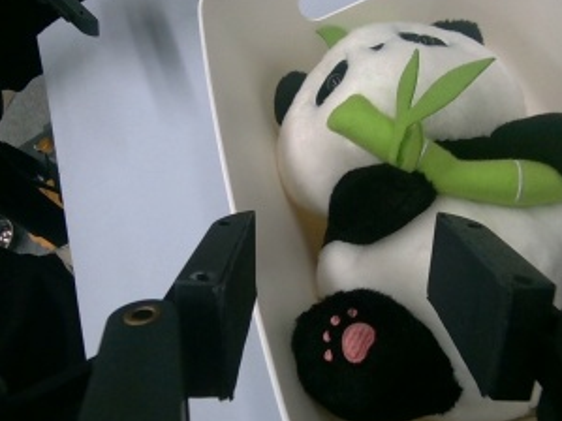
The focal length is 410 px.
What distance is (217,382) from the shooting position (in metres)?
0.076

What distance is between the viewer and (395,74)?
18.7cm

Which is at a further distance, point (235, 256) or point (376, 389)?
point (376, 389)

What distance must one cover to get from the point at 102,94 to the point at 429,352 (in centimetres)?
43.3

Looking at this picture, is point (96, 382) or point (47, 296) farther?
point (47, 296)

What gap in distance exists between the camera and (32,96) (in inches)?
65.89

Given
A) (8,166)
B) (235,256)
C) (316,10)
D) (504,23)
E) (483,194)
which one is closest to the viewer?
(235,256)

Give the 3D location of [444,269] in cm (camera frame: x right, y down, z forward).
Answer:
(3.9, 1.4, 9.5)

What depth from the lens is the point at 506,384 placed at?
7.1 cm

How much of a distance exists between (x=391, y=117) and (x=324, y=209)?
6.4 cm

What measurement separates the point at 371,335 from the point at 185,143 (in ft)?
0.952

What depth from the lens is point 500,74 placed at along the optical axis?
7.90 inches

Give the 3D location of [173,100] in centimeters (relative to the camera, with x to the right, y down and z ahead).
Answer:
(-10.5, -10.9, 41.2)

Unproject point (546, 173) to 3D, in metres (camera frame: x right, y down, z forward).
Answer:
(0.107, -0.015, 0.159)

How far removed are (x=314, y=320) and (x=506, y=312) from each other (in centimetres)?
8.8

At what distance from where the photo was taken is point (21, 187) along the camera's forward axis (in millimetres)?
596

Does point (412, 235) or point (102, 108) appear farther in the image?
point (102, 108)

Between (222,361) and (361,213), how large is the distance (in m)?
0.114

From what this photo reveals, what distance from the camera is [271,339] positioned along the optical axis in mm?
140

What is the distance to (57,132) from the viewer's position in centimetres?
45.6

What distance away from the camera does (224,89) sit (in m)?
0.209

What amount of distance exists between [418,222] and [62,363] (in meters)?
0.406

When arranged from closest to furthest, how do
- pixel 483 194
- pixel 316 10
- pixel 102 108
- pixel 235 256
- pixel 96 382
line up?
pixel 96 382 → pixel 235 256 → pixel 483 194 → pixel 316 10 → pixel 102 108
